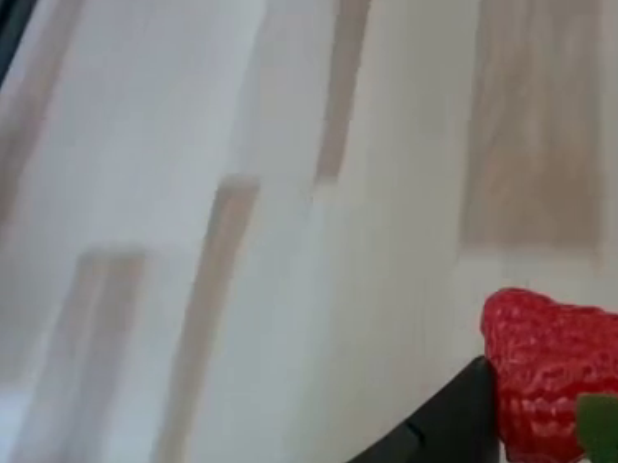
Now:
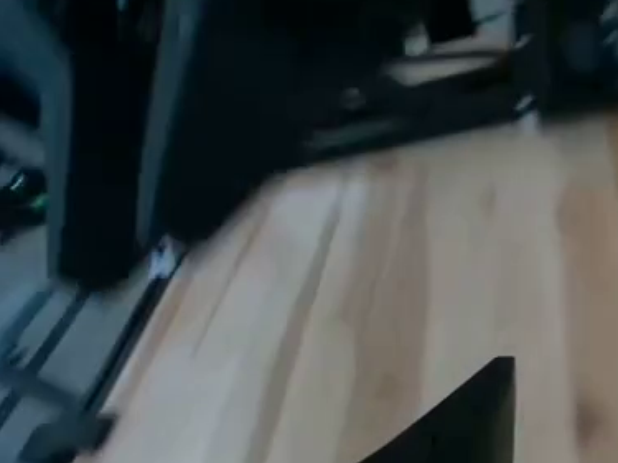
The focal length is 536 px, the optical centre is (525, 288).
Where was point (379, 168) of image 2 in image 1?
out of view
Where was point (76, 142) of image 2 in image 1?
moved
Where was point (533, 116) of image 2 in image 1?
out of view
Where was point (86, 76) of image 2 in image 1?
out of view
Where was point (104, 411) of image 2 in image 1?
out of view
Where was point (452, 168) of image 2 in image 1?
out of view
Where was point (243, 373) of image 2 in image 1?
out of view
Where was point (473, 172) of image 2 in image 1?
out of view
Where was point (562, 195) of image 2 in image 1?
out of view
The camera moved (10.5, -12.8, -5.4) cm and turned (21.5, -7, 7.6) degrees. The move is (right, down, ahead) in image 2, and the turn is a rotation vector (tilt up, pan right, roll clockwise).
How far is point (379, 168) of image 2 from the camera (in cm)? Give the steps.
Same point in image 1: out of view, so can't triangulate
Depth ≈ 46.4 cm
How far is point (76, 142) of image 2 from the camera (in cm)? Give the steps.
Same point in image 1: it moved, so can't triangulate
Depth ≈ 11.1 cm
